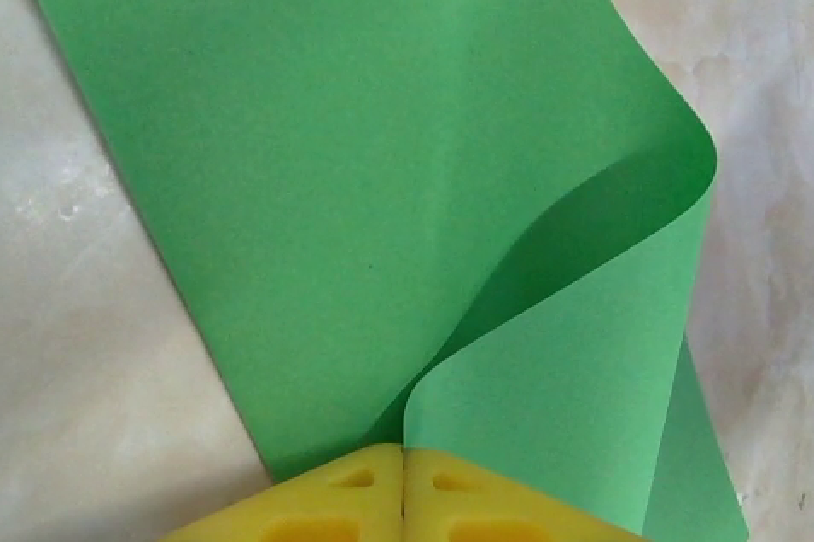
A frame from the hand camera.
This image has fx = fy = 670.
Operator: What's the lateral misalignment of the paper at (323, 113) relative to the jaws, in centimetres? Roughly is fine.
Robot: 1 left
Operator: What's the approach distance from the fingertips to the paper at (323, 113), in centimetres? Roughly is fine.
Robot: 2
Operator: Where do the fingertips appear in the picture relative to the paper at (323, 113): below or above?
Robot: below
